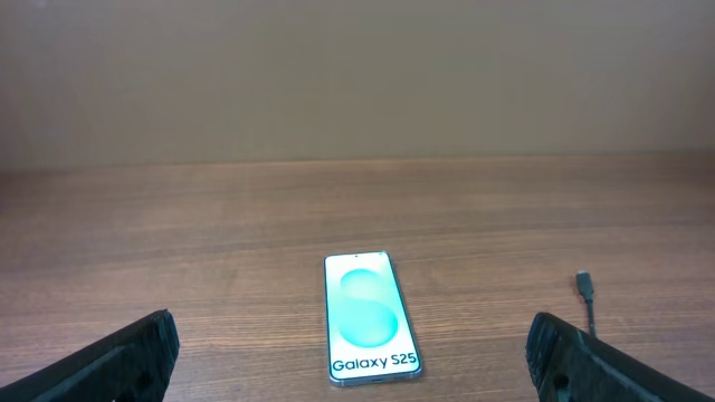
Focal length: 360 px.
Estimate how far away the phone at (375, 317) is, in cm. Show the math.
Actual span ≈ 6.8 cm
Edges: (327, 321), (406, 315)
Span in pixels = sqrt((406 - 327)^2 + (321 - 315)^2) = 79 px
Depth = focal length * actual span / span in pixels = 360 * 6.8 / 79 = 31.0 cm
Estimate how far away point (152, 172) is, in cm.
57.4
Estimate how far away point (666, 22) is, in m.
0.551
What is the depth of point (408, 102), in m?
0.586
